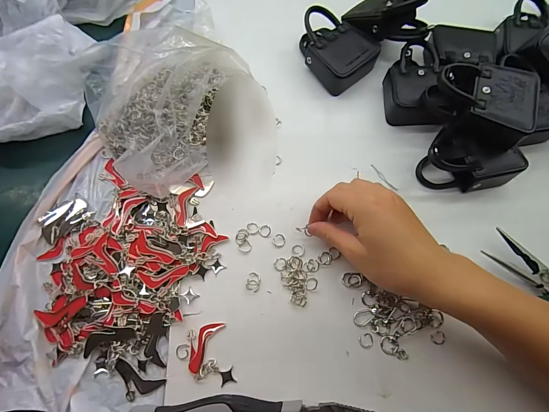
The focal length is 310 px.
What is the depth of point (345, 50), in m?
0.36
